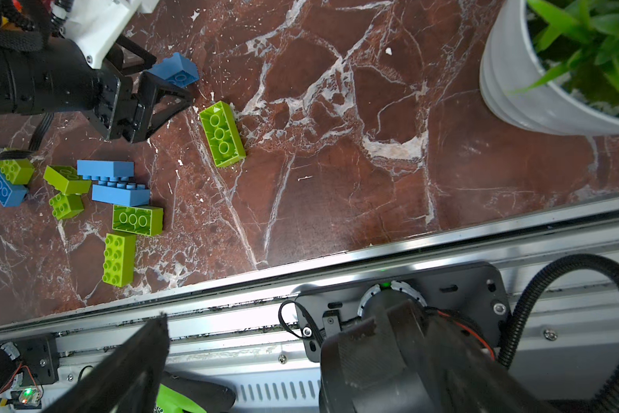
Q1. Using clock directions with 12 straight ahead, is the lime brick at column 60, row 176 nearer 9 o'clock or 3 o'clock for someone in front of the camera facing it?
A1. 3 o'clock

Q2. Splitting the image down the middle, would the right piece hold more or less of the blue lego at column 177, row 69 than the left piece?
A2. less

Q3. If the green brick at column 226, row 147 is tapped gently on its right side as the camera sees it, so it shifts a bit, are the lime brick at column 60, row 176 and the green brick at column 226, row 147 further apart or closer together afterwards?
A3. closer together

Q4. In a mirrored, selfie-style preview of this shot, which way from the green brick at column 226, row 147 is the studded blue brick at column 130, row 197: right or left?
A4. right

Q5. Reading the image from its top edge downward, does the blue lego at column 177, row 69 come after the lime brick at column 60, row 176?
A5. no

